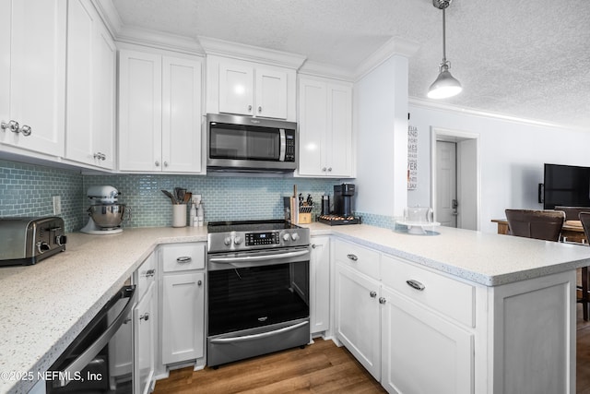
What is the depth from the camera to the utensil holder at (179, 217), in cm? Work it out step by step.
Edges: (179, 203), (179, 227)
Physical span across the view ≈ 20.4 cm
Span in pixels = 227 − 203 = 24 px
Focal length ≈ 250 px
Depth = focal length × physical span ÷ span in pixels = 250 × 20.4 ÷ 24 = 212.5 cm
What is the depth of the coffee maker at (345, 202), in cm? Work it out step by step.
Edges: (344, 183), (344, 217)
Physical span across the view ≈ 33.6 cm
Span in pixels = 217 − 183 = 34 px
Depth = focal length × physical span ÷ span in pixels = 250 × 33.6 ÷ 34 = 247.1 cm
